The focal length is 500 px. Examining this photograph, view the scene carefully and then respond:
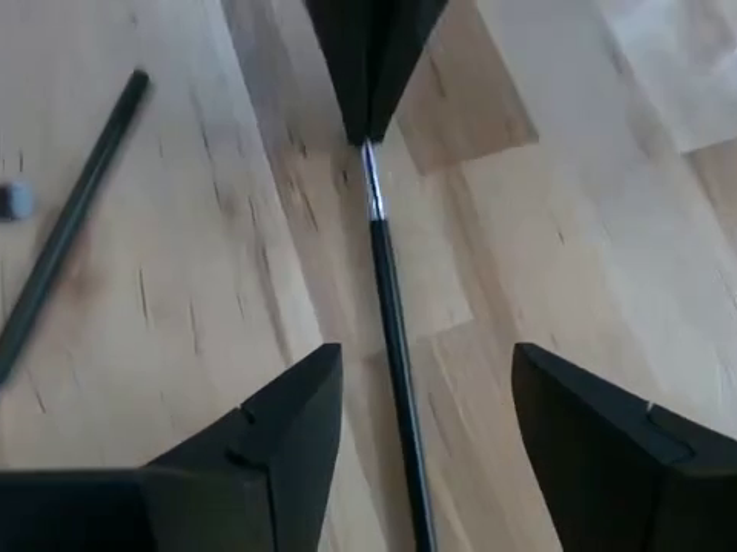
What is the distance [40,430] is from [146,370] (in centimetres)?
3.0

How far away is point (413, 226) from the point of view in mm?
154

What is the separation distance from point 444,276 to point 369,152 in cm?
4.7

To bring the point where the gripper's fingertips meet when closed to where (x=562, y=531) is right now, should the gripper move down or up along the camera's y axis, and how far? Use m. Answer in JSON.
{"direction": "down", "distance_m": 0.025}

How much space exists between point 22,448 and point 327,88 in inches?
5.45

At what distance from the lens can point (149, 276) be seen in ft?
0.487

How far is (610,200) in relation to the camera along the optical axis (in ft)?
0.517

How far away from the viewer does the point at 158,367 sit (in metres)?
0.141

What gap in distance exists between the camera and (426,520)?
12.9 cm

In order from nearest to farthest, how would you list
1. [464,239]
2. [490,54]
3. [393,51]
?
[393,51], [464,239], [490,54]

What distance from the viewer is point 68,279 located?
0.148m

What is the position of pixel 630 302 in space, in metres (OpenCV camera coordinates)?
(0.079, 0.008, 0.148)

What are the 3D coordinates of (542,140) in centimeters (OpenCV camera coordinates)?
(5.8, -4.5, 16.4)

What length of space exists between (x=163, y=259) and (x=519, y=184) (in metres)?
0.112

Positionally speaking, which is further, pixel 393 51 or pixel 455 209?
pixel 455 209

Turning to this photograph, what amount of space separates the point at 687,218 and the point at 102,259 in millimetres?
182

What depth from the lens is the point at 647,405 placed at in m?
0.075

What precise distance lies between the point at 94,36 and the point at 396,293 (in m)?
0.137

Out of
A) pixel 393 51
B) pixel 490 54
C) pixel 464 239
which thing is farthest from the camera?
pixel 490 54

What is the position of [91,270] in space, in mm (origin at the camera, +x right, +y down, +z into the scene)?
(-81, -2, 149)

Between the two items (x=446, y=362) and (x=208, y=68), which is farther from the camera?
(x=208, y=68)

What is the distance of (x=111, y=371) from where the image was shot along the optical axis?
0.460 ft

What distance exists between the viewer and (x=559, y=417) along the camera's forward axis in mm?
82

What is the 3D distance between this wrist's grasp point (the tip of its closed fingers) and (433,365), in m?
0.034

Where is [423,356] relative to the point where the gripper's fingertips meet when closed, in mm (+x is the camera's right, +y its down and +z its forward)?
(1, 4, 34)

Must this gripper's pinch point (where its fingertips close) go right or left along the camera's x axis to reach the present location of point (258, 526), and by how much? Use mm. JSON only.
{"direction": "left", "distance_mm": 27}

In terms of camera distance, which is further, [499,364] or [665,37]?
[665,37]
